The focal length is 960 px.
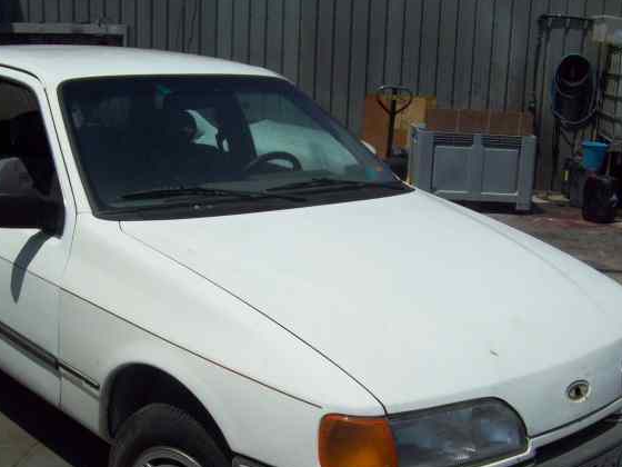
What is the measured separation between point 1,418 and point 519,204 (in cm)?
687

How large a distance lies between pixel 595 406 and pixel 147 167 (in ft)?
5.83

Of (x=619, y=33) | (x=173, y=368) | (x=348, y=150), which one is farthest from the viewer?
(x=619, y=33)

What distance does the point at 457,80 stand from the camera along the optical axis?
11.2 m

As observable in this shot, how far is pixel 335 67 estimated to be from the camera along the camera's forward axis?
11.2 m

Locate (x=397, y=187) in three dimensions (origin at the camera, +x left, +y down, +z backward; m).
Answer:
(-0.36, -0.20, -4.10)

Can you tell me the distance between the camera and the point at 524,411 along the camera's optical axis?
8.66ft

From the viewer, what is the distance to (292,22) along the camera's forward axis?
11.1m

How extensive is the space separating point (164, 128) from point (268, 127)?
0.61m

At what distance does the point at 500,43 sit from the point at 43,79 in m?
8.19

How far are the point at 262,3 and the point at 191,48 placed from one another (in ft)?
3.25

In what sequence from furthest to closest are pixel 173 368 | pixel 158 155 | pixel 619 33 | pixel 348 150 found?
pixel 619 33 > pixel 348 150 > pixel 158 155 > pixel 173 368

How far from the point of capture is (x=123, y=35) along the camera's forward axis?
11.4m

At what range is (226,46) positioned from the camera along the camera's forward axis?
11265 mm

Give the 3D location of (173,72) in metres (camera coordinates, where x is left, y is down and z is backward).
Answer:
(0.57, -0.67, -4.01)

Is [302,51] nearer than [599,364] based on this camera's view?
No

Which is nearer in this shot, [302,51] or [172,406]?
[172,406]

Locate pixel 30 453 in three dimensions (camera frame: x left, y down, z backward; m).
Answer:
(1.17, 0.92, -3.92)

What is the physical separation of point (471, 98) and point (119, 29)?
166 inches

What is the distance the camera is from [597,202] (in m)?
9.81

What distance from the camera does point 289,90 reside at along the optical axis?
4.46m

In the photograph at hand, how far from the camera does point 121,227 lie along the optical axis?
3177 millimetres

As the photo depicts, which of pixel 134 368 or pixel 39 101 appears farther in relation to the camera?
pixel 39 101
